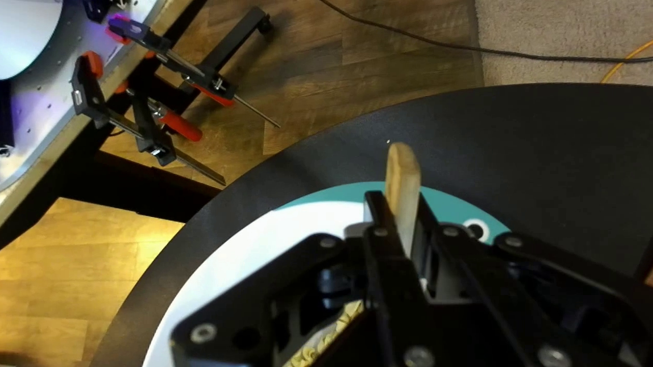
- What's the depth of the spot at pixel <547, 238> in this frame (centimeters)? No need to be exact. Reply in plain English.
- Close to 34 centimeters.
- the spot at pixel <547, 117> or the spot at pixel <539, 18> nearer to camera
Reply in plain English.
- It's the spot at pixel <547, 117>.
- Give me the depth of the spot at pixel <539, 227>. Answer in centimeters. No need to be exact. Reply in plain English.
- 34 centimeters or so.
- distance camera the spot at pixel <325, 24>
Answer in centimeters. No need to be exact. Reply in plain English.
- Estimated at 148 centimeters.
- From where the camera sits, does the spot at pixel <114, 241> lie nearer than the spot at pixel <225, 322>? Yes or no?
- No.
